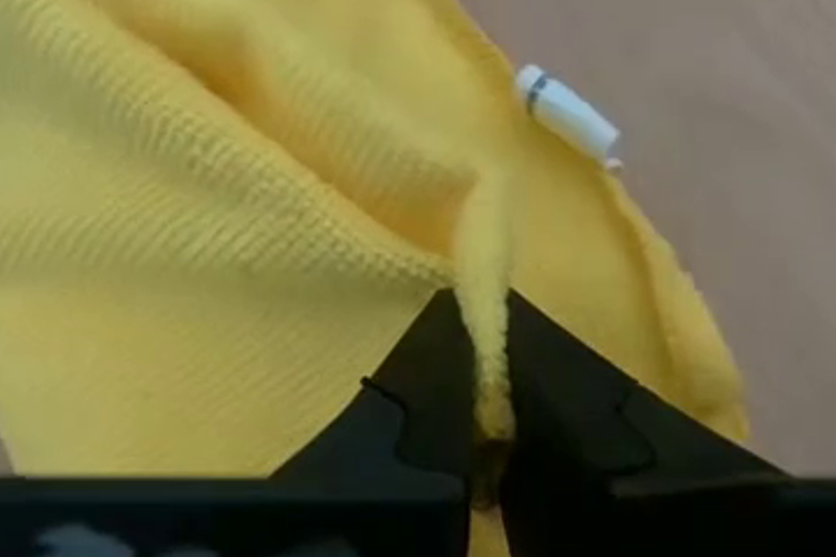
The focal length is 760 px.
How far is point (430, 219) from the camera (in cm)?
12.7
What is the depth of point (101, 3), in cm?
13.0
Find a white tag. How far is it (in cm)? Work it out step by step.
Pixel: (567, 114)
Opposite edges: (516, 79), (614, 144)
Size in the image = √((614 − 516)² + (144 − 79)²) = 118 px
Actual size ≈ 2.4 cm
Distance from the camera = focal length × actual size ÷ size in the image = 760 × 2.4 ÷ 118 = 15.5 cm
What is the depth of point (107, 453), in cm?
12.4
